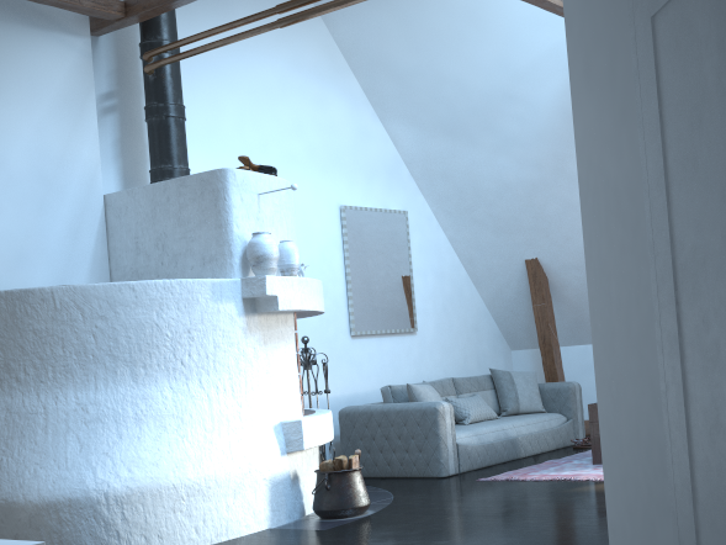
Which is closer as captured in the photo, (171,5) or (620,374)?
(620,374)

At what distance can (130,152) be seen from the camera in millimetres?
8321

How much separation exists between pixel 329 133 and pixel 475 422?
2924 mm

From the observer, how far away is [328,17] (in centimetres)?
1012

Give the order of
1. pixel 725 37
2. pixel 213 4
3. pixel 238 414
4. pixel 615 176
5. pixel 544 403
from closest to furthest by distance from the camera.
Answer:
1. pixel 725 37
2. pixel 615 176
3. pixel 238 414
4. pixel 213 4
5. pixel 544 403

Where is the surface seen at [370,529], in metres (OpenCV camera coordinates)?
(0.04, 1.53, 6.46)

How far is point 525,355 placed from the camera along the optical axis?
11887 mm

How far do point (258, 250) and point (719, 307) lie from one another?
474 centimetres

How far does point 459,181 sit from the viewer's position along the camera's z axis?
421 inches

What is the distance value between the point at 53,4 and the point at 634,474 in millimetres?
5591

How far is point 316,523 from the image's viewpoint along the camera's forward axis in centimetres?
695

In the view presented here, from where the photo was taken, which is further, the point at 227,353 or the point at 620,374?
the point at 227,353

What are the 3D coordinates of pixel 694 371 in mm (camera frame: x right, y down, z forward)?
(856, 255, 2755)

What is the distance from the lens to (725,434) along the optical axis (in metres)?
2.57

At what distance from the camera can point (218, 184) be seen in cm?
716

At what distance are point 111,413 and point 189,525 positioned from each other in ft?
2.59

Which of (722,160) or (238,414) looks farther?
(238,414)

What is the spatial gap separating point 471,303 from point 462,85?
257 cm

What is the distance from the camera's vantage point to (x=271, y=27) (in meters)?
7.13

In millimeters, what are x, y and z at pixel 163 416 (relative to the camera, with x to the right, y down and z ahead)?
(-1171, 849, 6541)

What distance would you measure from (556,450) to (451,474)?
5.43 ft

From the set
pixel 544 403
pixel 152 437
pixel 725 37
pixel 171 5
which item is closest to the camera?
pixel 725 37

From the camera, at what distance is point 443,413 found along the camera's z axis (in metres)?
8.75
